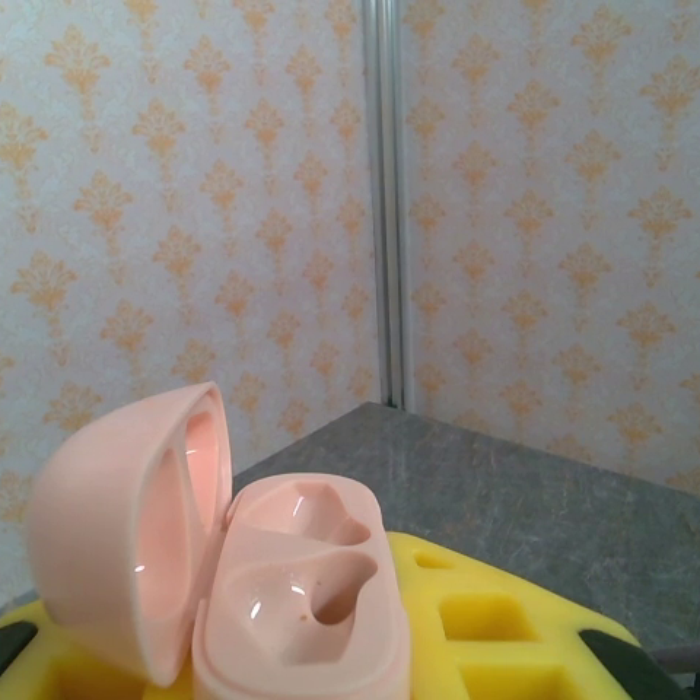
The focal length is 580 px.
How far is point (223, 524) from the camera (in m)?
0.080
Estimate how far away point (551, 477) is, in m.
0.650
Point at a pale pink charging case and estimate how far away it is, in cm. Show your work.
Pixel: (280, 579)
Opposite edges: (28, 541), (387, 541)
Apparent span = 387 - 28 = 359 px
Real span ≈ 4.1 cm
Depth = focal length * real span / apparent span = 580 * 4.1 / 359 = 6.6 cm
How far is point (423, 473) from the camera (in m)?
0.683
